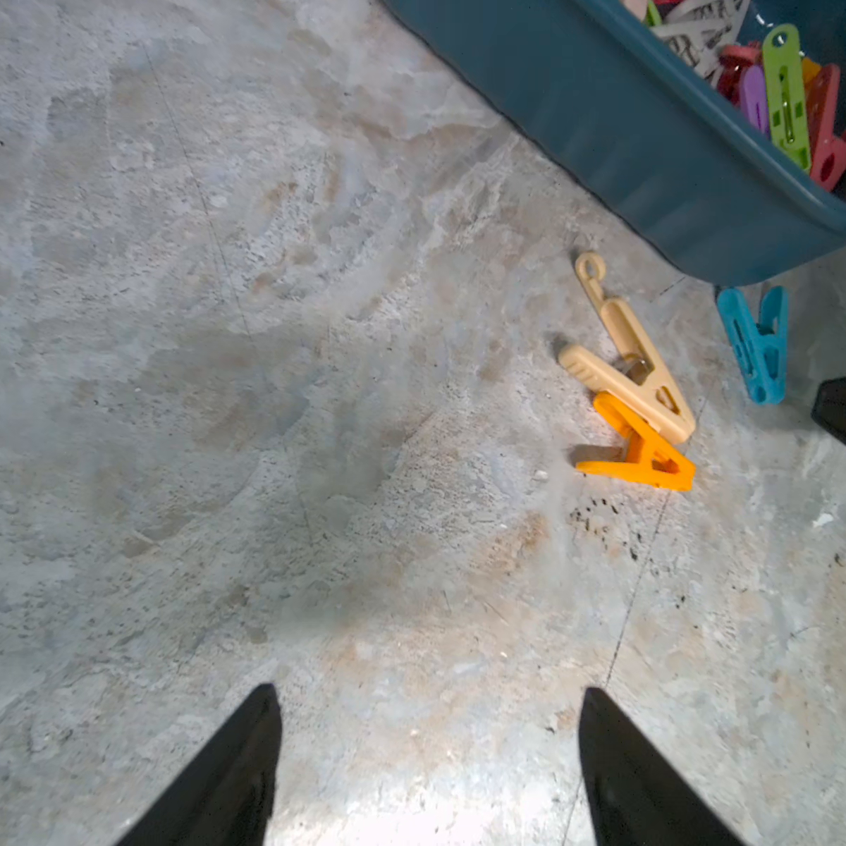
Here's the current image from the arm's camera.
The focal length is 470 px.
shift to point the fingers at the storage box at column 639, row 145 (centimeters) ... right 7.3; up 9.6
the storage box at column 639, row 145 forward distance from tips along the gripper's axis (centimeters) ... 12.7
